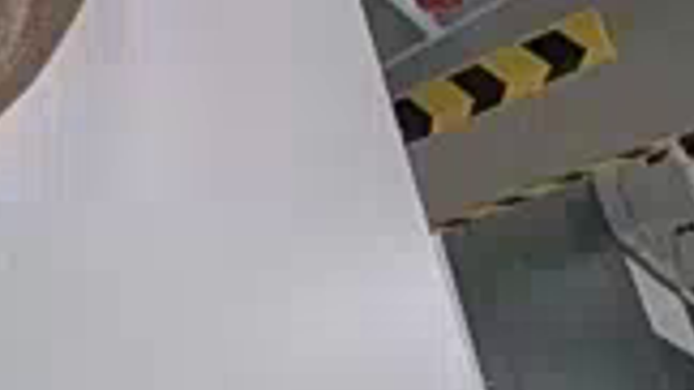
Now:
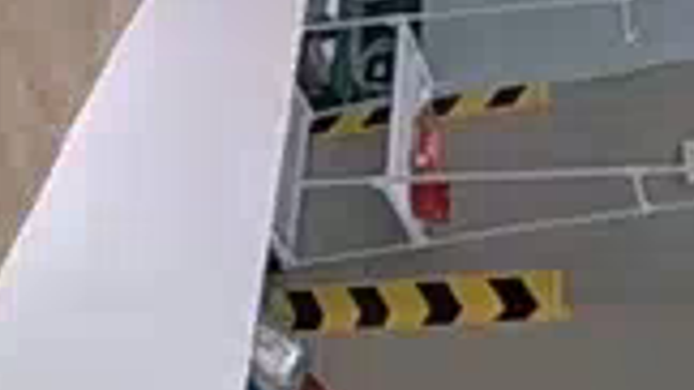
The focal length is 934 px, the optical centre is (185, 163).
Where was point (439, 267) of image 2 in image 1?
[465, 53]
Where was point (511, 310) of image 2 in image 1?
[559, 66]
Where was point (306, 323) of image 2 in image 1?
hidden
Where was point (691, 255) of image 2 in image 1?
out of view
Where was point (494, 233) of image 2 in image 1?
out of view
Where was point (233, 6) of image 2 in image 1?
out of view
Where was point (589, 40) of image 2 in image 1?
out of view
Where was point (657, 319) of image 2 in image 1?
out of view
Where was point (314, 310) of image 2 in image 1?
hidden
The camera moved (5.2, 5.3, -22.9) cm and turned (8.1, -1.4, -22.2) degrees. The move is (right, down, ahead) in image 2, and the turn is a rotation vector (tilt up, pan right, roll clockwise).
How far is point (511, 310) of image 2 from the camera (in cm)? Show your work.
Same point in image 1: (559, 66)
Lens distortion: small
Corrected for the turn = (559, 66) rotated by (-8.1, 1.4, 22.2) degrees = (571, 350)
Shift in x = 571 - 511 = 60 px
Pixels from centre = 571 - 185 = 386 px
Depth = (focal length · move right - pixels from centre · move ahead) / shift = (934 · 5.2 - 386 · (-22.9)) / 60 = (4856.8 - (-8839.4)) / 60 = 13696.2 / 60 = 228.3 cm
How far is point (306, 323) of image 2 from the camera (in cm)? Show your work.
Same point in image 1: hidden, so can't triangulate
Depth ≈ 260.0 cm
